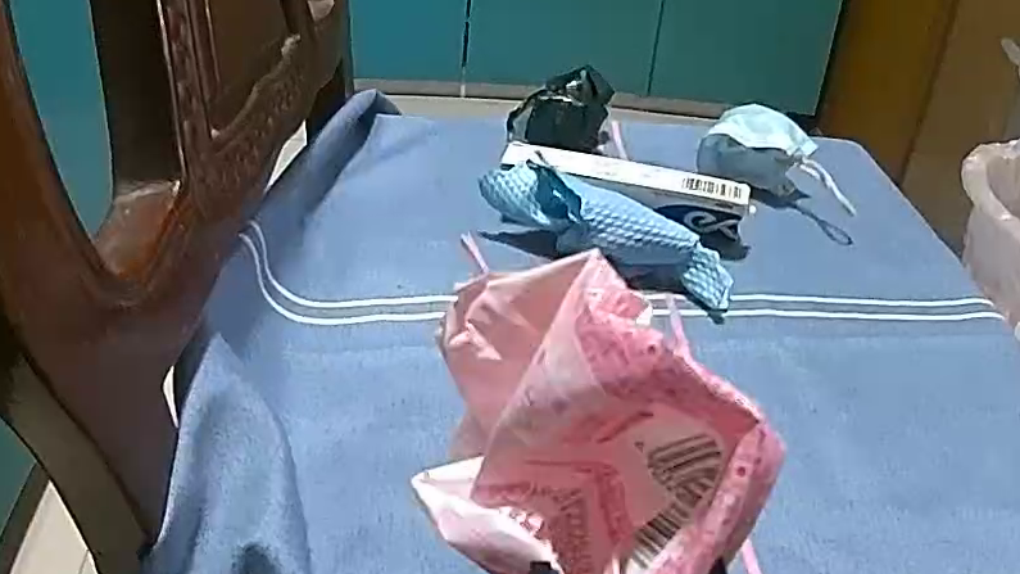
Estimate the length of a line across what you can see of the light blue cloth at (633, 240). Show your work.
Actual span: about 14.0 cm
Edge pixels: (480, 181), (731, 279)
Span in pixels = sqrt((731 - 480)^2 + (279 - 181)^2) = 269 px
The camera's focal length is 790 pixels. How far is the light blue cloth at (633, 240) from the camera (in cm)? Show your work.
Distance from the camera = focal length * actual span / span in pixels = 790 * 14.0 / 269 = 41.1 cm
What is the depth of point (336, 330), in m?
0.335
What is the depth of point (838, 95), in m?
1.749
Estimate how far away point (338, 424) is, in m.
0.292
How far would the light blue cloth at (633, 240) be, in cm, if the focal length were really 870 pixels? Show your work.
Distance from the camera = focal length * actual span / span in pixels = 870 * 14.0 / 269 = 45.3 cm
